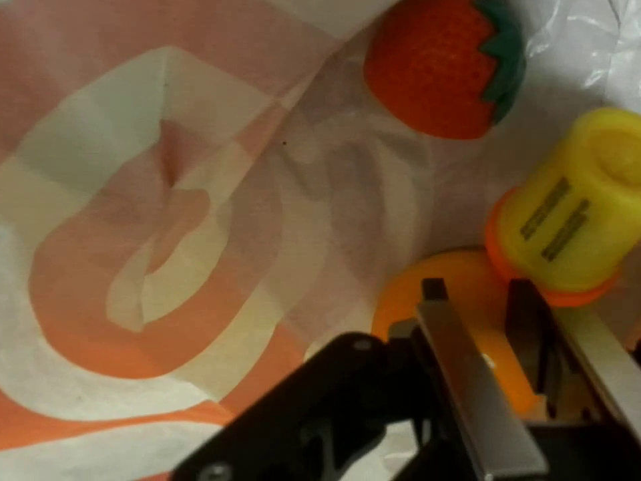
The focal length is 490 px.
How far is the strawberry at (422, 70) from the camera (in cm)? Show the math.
Real span: about 5.1 cm
Edge pixels: (363, 70), (525, 70)
Apparent span = 525 - 363 = 162 px
Distance = focal length * real span / apparent span = 490 * 5.1 / 162 = 15.4 cm
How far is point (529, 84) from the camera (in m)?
0.176
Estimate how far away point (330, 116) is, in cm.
18.4
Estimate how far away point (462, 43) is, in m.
0.140
